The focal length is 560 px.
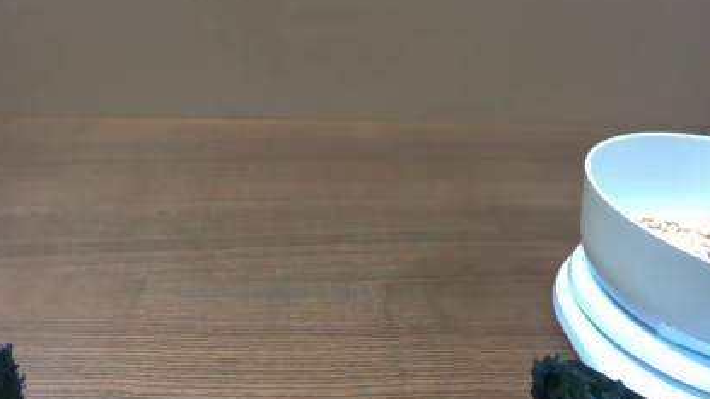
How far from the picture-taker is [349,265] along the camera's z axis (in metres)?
0.402

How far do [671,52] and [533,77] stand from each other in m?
0.149

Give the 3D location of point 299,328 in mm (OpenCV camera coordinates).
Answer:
(-35, 80, 343)

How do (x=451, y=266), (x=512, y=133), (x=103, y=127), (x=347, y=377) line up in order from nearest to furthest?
1. (x=347, y=377)
2. (x=451, y=266)
3. (x=103, y=127)
4. (x=512, y=133)

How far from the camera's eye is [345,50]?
1.914ft

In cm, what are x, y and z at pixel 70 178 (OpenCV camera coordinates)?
(-25.4, -1.9, 47.0)

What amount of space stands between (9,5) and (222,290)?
15.36 inches

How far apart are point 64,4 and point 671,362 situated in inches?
22.52

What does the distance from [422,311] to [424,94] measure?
0.317m

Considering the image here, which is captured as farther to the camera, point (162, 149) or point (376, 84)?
point (376, 84)

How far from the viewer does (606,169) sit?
0.366m

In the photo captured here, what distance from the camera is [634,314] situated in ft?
1.030

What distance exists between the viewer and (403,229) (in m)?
0.448

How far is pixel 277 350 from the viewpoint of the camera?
1.069 feet

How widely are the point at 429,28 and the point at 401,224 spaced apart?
0.239m

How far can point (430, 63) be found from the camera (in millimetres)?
604

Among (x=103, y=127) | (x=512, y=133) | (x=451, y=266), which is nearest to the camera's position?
(x=451, y=266)

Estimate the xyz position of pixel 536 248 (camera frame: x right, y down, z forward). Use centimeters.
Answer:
(13.8, 3.7, 44.4)

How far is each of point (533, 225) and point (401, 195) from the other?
110mm

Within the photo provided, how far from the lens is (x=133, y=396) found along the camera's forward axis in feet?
0.939

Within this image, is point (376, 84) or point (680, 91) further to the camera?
point (680, 91)

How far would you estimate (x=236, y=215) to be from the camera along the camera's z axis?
17.45 inches

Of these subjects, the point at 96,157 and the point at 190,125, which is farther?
the point at 190,125
